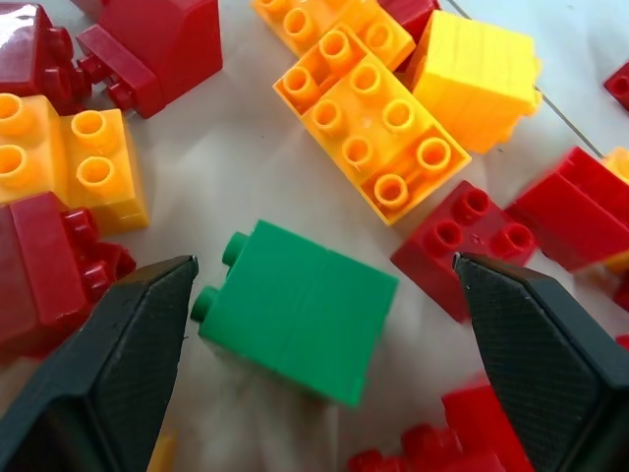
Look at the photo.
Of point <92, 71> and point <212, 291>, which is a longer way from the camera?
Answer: point <92, 71>
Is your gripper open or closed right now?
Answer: My gripper is open.
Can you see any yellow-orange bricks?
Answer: Yes, there are several.
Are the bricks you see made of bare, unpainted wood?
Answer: No, they are coloured plastic.
